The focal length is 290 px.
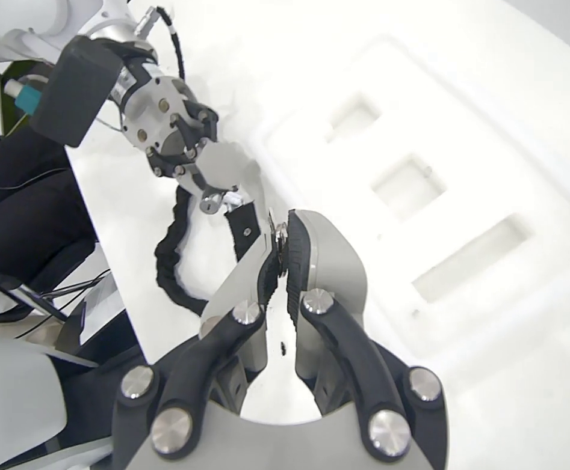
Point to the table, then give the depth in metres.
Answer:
(549,439), 0.215 metres

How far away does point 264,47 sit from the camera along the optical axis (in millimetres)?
389

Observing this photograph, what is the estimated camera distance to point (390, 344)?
243 mm

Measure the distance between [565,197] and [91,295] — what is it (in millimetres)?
997

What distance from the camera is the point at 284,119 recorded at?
0.32 m

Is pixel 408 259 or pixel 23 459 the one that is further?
pixel 23 459

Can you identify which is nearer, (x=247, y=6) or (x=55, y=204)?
(x=247, y=6)

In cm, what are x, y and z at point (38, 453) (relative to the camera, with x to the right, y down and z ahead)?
(-38.1, 33.7, 41.2)

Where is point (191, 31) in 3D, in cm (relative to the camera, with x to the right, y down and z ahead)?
(-15.1, -32.3, 44.7)

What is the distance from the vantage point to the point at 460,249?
0.24 metres

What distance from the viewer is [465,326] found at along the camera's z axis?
226mm

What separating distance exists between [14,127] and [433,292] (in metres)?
1.24

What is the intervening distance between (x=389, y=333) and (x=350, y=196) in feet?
0.43

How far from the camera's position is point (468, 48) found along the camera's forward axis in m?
0.29

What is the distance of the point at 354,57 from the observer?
30.2 centimetres

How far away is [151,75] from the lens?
0.26 metres

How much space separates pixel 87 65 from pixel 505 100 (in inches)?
13.85

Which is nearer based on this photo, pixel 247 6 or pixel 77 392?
pixel 247 6
